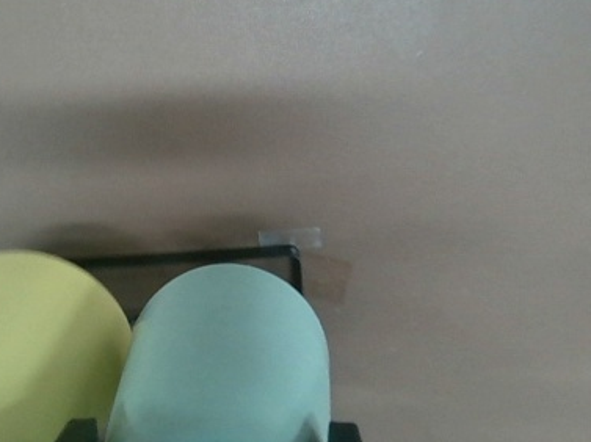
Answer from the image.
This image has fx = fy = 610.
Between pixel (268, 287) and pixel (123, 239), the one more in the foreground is pixel (268, 287).
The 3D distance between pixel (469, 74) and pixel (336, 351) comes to 15.2 cm.
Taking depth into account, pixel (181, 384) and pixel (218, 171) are 15.5 cm apart.
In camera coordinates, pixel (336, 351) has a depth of 32.0 cm.
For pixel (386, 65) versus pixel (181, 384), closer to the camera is pixel (181, 384).
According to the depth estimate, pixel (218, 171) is 28.9 cm from the camera.
